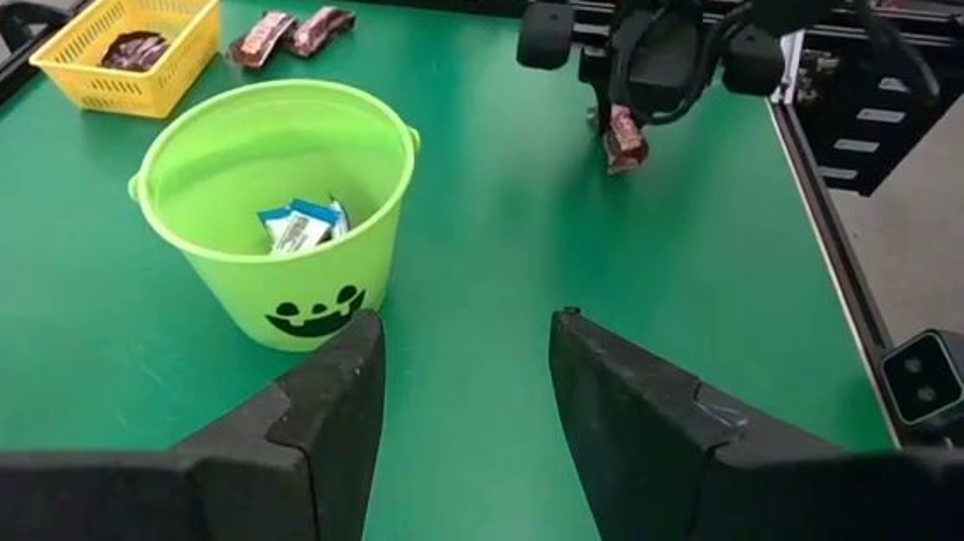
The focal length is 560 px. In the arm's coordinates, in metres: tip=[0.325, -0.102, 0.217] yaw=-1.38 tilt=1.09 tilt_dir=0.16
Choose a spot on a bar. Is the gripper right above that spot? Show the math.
Bar: pixel (622, 141)
Where the gripper would land: below the picture
Offset right in the picture ≈ 0.161 m
Offset up in the picture ≈ 0.297 m
Picture right, in the arm's axes = (cos(yaw), sin(yaw)) = (cos(-1.38), sin(-1.38)) = (0.190, -0.982)
Picture up, in the arm's axes = (-sin(yaw), cos(yaw)) = (0.982, 0.190)
Move = offset right × picture right + offset up × picture up = 0.161 × (0.190, -0.982) + 0.297 × (0.982, 0.190) = (0.322, -0.102) m
New position = tip + move = (0.325, -0.102) + (0.322, -0.102) = (0.647, -0.204) m
Length of the move = √(0.322² + (-0.102)²) = 0.338 m
Lined up (within 0.02 m)? 0.338 ≥ 0.02, so no
